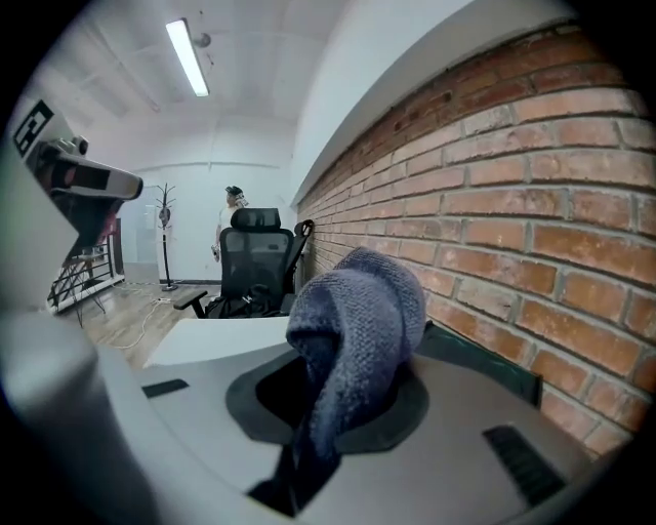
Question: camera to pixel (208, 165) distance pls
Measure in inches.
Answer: Approximately 81 inches.

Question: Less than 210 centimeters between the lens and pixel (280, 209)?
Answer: No.

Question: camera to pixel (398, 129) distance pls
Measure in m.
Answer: Approximately 0.39 meters.

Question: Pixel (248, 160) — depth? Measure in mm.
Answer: Approximately 2279 millimeters.

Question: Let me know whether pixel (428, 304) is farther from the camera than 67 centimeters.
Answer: No.

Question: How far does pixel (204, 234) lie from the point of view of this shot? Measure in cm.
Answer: Approximately 227 centimeters.

